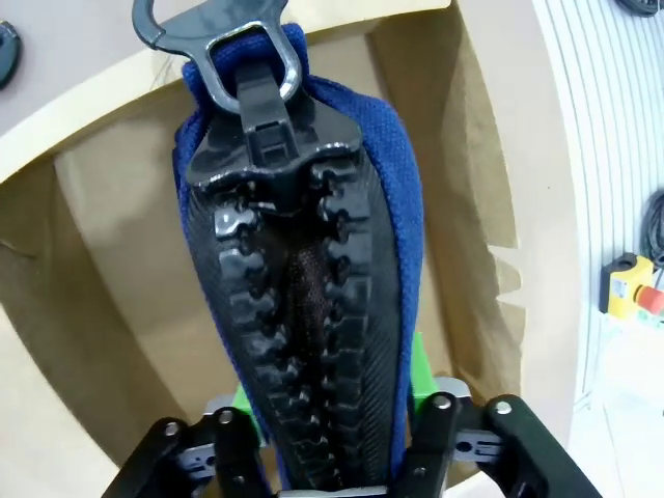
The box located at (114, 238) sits 173 millimeters from the camera.
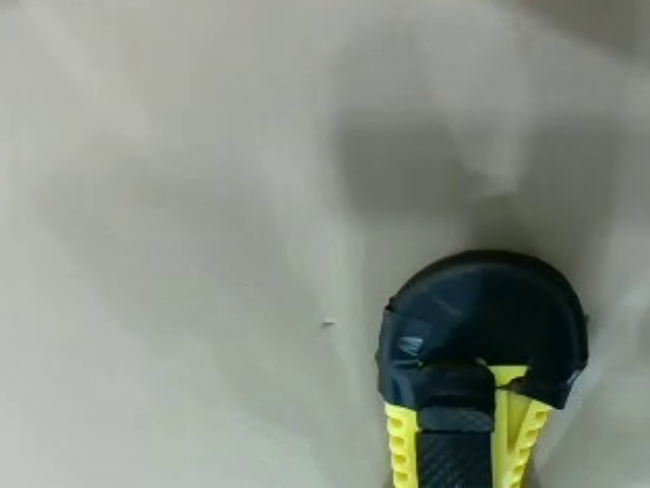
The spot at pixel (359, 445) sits 149 millimeters from the camera.
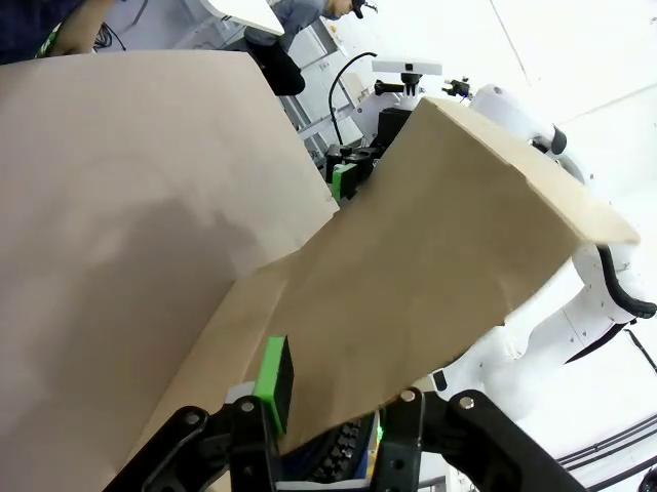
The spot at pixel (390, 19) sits 3301 millimeters from the camera.
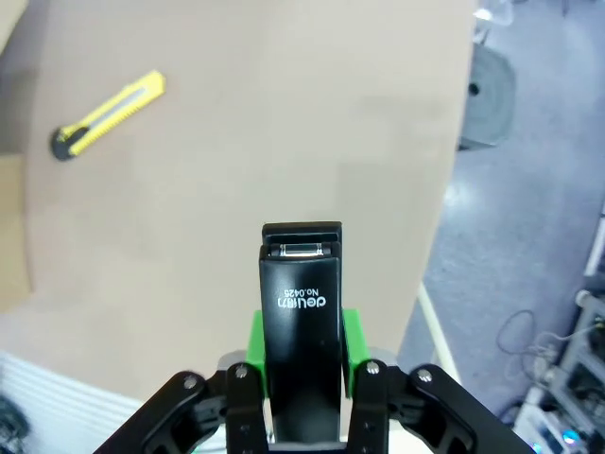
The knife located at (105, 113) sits 284 millimeters from the camera.
